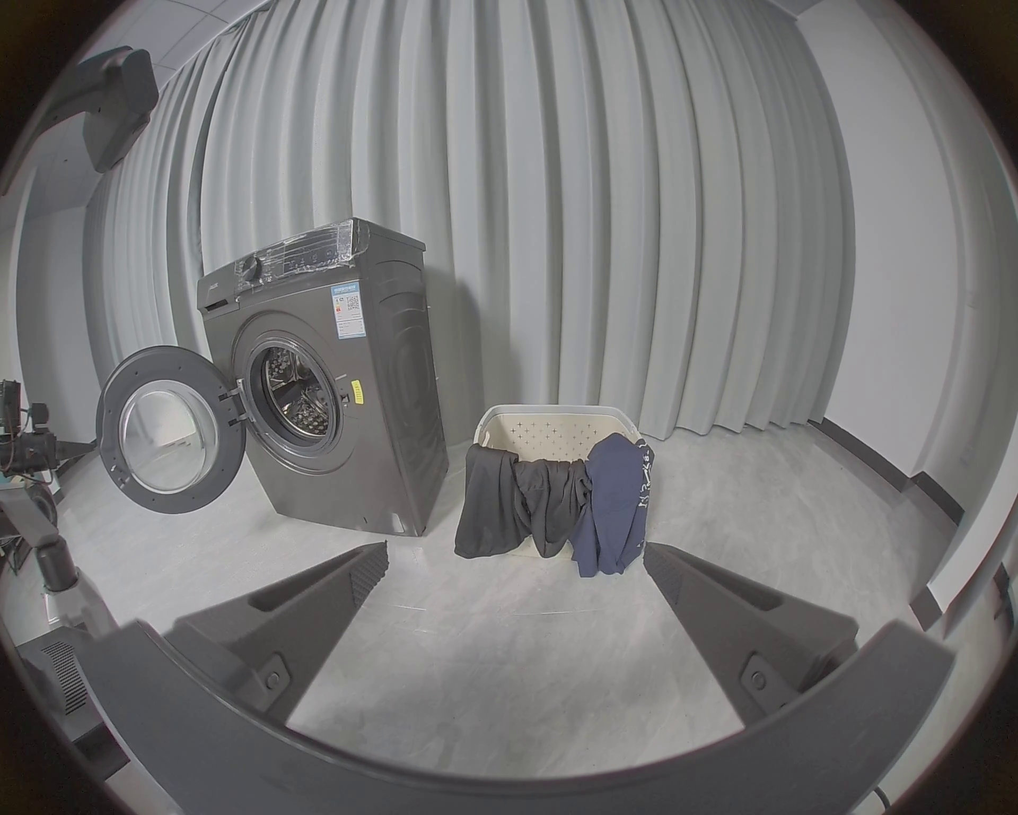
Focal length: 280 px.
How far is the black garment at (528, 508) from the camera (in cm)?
57.4
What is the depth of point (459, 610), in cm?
55.9
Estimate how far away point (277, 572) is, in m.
0.587
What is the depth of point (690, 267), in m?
0.875
